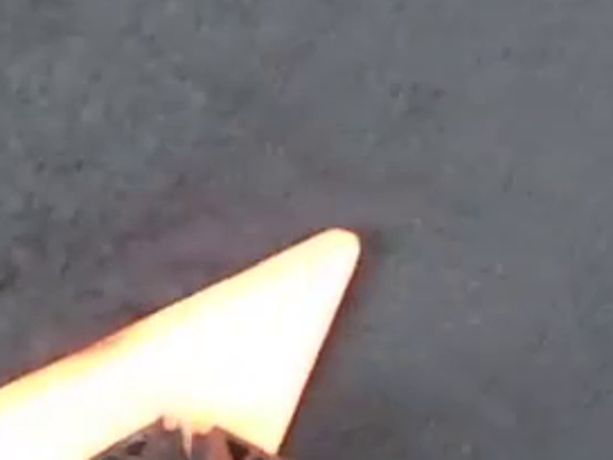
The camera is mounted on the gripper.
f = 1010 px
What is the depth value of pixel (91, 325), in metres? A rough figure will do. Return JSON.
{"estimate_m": 0.12}
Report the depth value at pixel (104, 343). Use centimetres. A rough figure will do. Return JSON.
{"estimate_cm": 12}
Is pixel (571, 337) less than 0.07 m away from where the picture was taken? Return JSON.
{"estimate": false}
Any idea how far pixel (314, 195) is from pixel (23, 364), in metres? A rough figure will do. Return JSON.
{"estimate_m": 0.04}
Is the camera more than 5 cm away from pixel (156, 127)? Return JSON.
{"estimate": true}
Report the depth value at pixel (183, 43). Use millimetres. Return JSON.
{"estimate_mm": 115}
